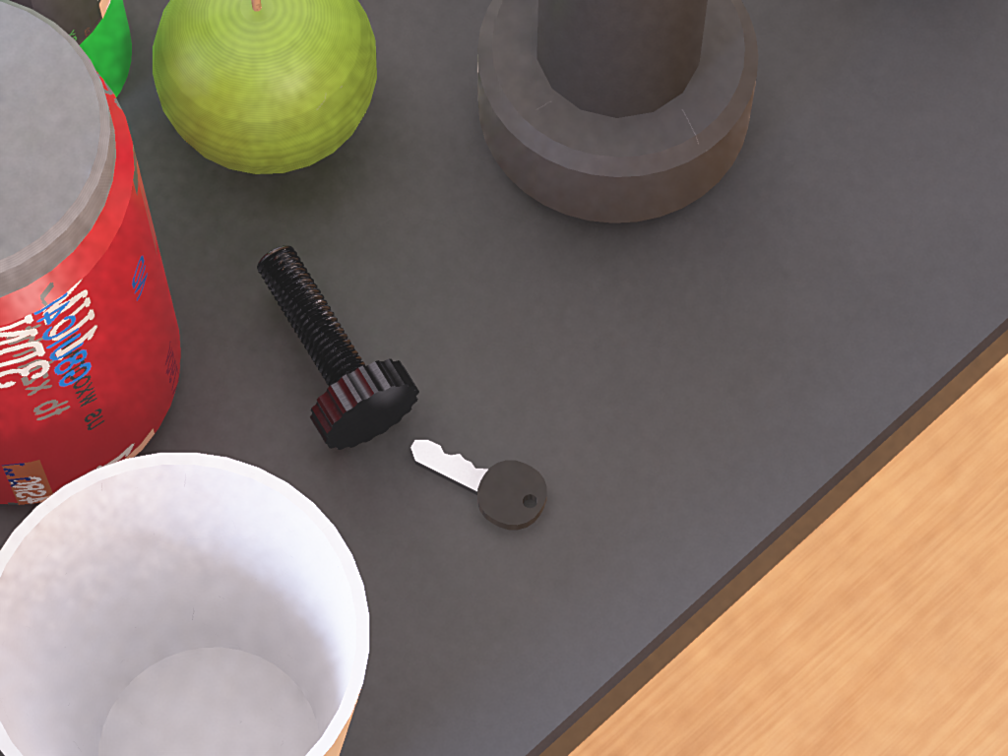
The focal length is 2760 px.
Quick one: the bolt located at (350, 383) or the point at (928, 647), which is farther out from the camera?
The point at (928, 647).
Distance between the key located at (489, 484) and the bolt located at (350, 383) please
Answer in centimetres.
5 centimetres.
The point at (976, 540) is it farther from camera than the point at (90, 64)? Answer yes or no.
Yes.
How far does the camera sit from the key located at (489, 484)? Answer in centimetres.
74 centimetres.
In this picture, how far from the camera is the point at (833, 298)? Answer in centimetres.
77 centimetres.
What's the z-distance of the point at (601, 18) from the camera? Answer in centimetres.
71 centimetres.
From the viewpoint of this shot, is the point at (96, 142) under 40 centimetres away? Answer yes or no.
No.
